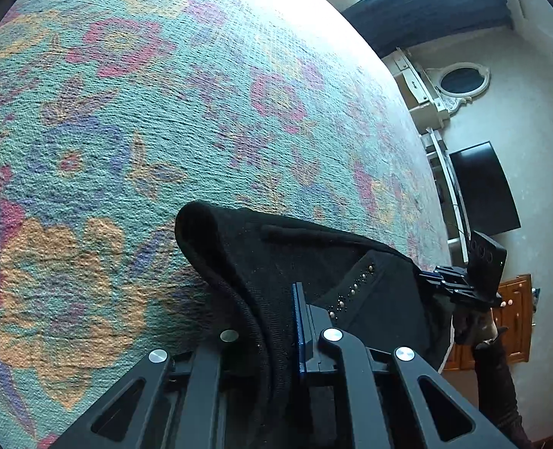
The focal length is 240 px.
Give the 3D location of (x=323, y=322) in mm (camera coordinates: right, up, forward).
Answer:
(20, -41, 92)

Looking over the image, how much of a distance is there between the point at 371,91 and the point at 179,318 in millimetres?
648

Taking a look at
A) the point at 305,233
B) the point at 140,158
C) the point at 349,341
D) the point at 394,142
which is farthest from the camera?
the point at 394,142

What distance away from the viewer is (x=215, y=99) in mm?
143

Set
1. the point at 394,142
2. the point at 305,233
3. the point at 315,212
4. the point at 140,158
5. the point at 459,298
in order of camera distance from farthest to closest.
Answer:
1. the point at 394,142
2. the point at 459,298
3. the point at 315,212
4. the point at 305,233
5. the point at 140,158

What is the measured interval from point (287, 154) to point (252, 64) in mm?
99

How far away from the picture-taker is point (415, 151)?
29.75 inches

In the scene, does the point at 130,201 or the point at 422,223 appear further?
the point at 422,223

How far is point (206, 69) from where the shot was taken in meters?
0.143

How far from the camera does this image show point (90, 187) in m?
0.080

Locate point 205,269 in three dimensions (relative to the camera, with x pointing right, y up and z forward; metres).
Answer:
(-0.027, -0.017, 0.086)

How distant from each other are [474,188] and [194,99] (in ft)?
6.745

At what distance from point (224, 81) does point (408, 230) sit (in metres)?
0.381

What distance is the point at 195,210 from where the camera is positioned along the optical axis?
0.092 meters

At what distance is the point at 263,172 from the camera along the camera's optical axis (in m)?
0.158

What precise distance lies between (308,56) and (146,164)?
312 millimetres

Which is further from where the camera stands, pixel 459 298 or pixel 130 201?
pixel 459 298

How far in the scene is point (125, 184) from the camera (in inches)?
3.66

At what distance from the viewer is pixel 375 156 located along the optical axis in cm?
34.4

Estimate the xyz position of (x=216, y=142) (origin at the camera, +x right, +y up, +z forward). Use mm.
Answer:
(-37, 51, 136)

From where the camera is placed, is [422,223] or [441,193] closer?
[422,223]

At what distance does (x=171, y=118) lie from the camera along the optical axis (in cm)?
11.7

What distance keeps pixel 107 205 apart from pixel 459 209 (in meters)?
2.069
